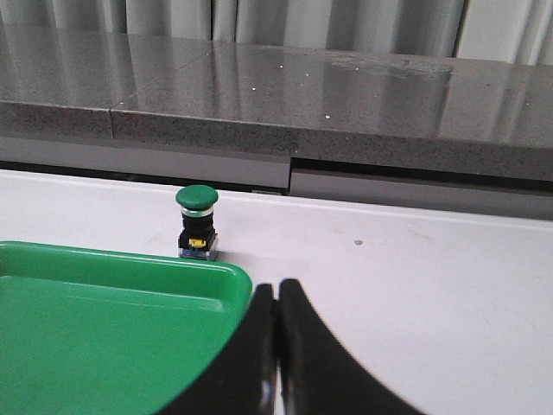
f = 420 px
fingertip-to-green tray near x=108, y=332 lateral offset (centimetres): 13 left
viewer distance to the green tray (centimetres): 33
